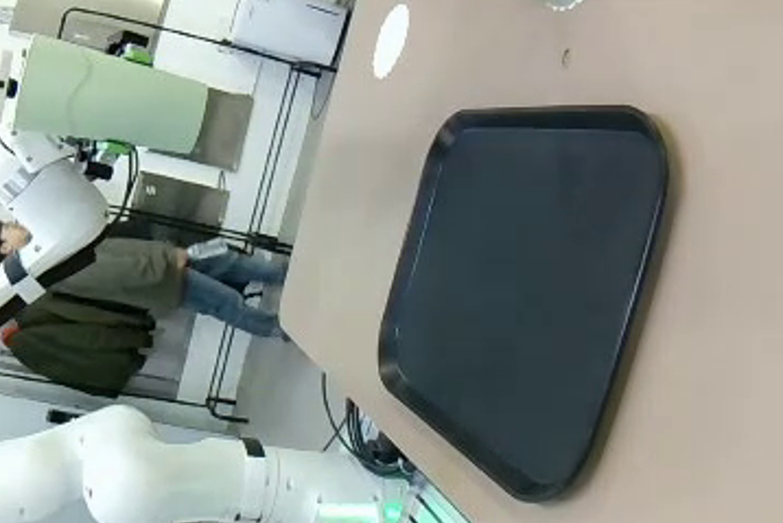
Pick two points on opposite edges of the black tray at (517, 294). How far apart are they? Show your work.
True span ≈ 26.4 cm
Edge pixels: (470, 457), (568, 107)
Span in the image = √((568 - 470)² + (457 - 107)²) = 363 px
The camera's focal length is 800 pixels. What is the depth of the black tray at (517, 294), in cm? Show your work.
Depth = focal length · true span / span in the image = 800 · 26.4 / 363 = 58.2 cm
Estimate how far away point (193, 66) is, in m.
4.200
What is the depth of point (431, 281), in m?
0.707
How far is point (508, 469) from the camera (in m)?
0.531
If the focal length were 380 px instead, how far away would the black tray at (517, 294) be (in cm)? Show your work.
Depth = focal length · true span / span in the image = 380 · 26.4 / 363 = 27.6 cm
